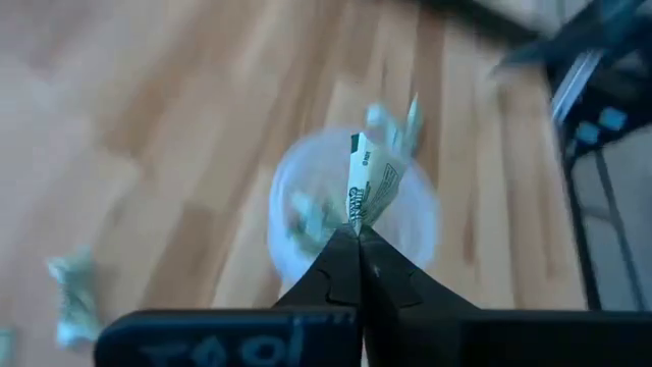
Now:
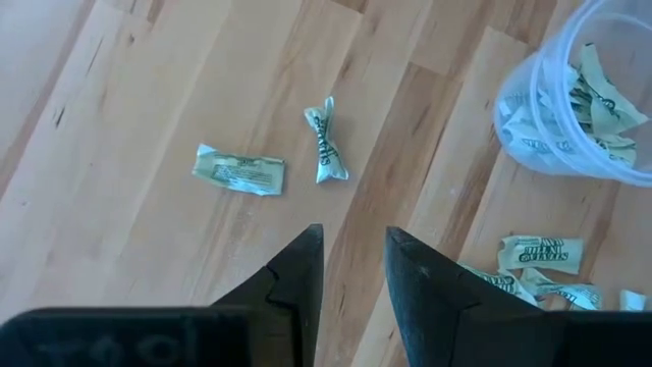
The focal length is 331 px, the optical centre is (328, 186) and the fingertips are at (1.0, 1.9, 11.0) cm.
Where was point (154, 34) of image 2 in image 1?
out of view
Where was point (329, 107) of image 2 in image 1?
[84, 259]
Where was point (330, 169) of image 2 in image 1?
[76, 328]
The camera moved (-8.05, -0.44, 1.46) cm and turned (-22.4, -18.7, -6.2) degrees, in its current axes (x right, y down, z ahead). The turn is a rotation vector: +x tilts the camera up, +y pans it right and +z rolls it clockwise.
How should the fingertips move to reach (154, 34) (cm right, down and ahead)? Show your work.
In image 1: out of view, so can't triangulate
Estimated depth ≈ 23.5 cm
Right of the camera ≈ -12.5 cm
Down from the camera ≈ -11.0 cm
From the fingertips = (right, down, depth) − fingertips = (-12.5, -11.0, 23.5) − (1.0, 1.9, 11.0) = (-13.5, -12.9, 12.5) cm
Between the fingers? no
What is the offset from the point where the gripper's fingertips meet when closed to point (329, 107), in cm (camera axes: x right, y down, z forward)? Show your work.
In image 1: (84, 259)
Lens distortion: small
With the camera's turn undone = (84, 259) rotated by (22.4, 18.7, 6.2) degrees = (223, 108)
Shift in x = 223 − 329 = -106 px
Pixels from centre = 223 − 328 = -105 px
Depth = (focal length × move right − pixels from centre × move ahead) ÷ shift = (331 × (-8.05) − (-105) × 1.46) ÷ (-106) = (-2664.55 − (-153.3)) ÷ (-106) = -2511.25 ÷ (-106) = 23.7 cm
Right of the camera = (x − centre x) × depth ÷ focal length = (329 − 328) × 23.7 ÷ 331 = 0.1 cm
Down from the camera = (y − centre y) × depth ÷ focal length = (107 − 186) × 23.7 ÷ 331 = -5.7 cm
From the fingertips = (right, down, depth) − fingertips = (0.1, -5.7, 23.7) − (1.0, 1.9, 11.0) = (-0.9, -7.6, 12.7) cm
Between the fingers? no
